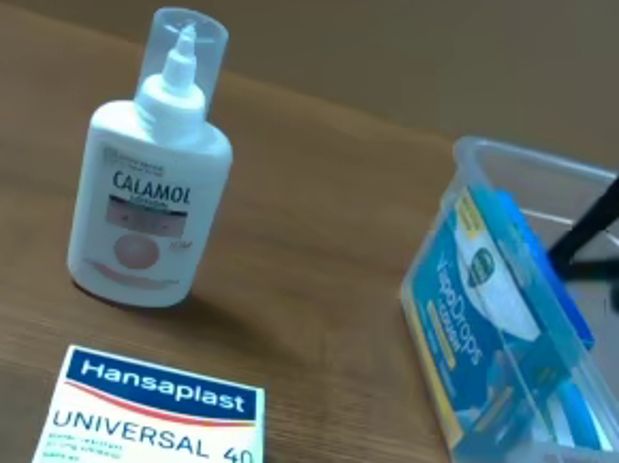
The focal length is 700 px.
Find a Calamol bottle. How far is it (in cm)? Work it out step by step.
Position in the image: (141, 180)
Edge pixels: (128, 306), (187, 11)
Size in the image = √((187 - 128)² + (306 - 11)²) = 301 px
Real size ≈ 13.9 cm
Depth = focal length × real size / size in the image = 700 × 13.9 / 301 = 32.3 cm
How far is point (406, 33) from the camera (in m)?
0.565
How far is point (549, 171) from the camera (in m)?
0.382
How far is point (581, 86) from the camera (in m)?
0.581
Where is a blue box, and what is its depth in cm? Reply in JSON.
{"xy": [491, 340], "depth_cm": 31.9}
